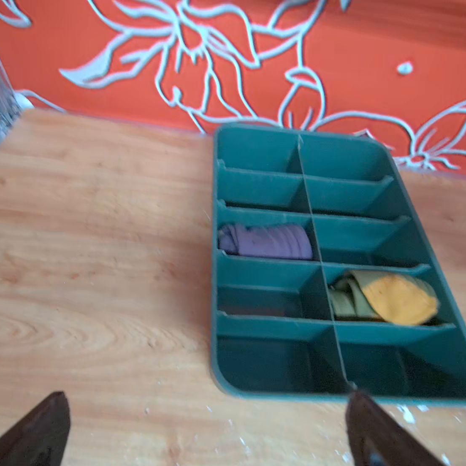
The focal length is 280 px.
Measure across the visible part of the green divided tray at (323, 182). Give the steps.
True span ≈ 23.4 cm
Opposite edges: (212, 261), (439, 266)
Span in pixels = √((439 − 212)² + (266 − 261)²) = 227 px
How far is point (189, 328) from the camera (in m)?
0.322
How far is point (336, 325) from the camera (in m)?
0.271
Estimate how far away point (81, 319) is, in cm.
31.5
